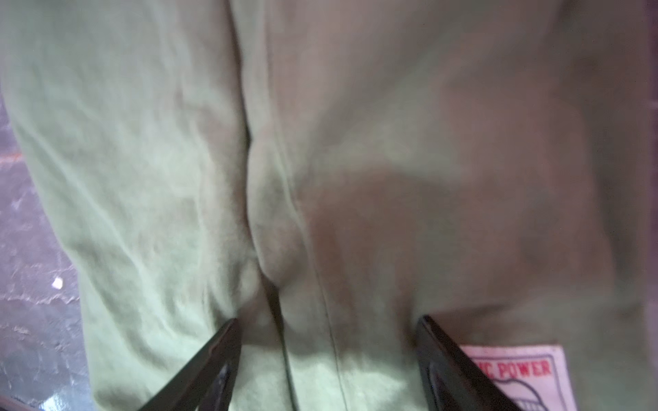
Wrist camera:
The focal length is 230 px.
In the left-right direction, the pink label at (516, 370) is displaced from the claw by 73 millimetres right.
